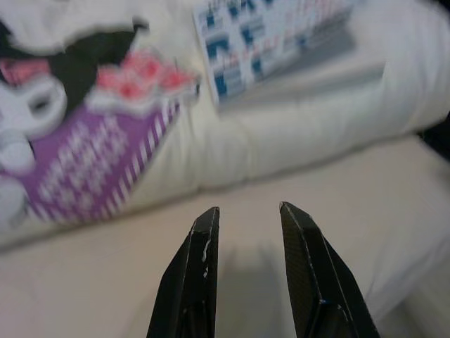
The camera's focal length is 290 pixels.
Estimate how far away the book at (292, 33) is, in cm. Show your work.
Real size ≈ 13.0 cm
Edges: (204, 55), (347, 20)
Apparent size = √((347 − 204)² + (55 − 20)²) = 147 px
Distance = focal length × real size / apparent size = 290 × 13.0 / 147 = 25.6 cm
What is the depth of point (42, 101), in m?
0.23
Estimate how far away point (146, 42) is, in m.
0.28
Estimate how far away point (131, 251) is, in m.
0.25
